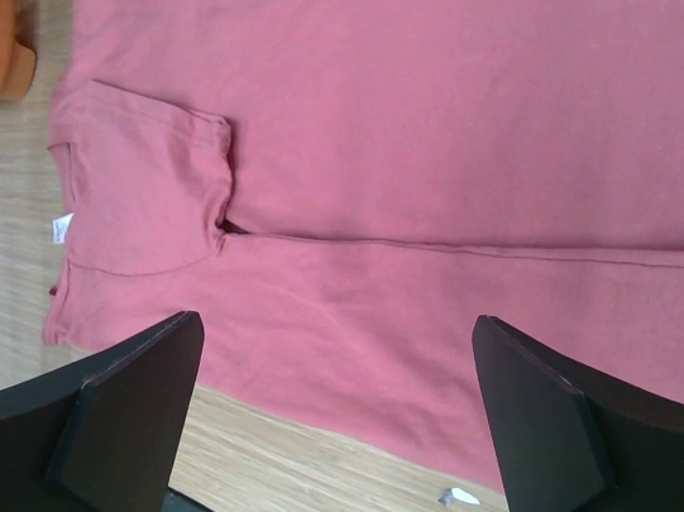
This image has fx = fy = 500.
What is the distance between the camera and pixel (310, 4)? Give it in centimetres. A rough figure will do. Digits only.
32
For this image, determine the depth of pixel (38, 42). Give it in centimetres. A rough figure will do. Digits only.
52
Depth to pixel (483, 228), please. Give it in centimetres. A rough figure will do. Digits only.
27
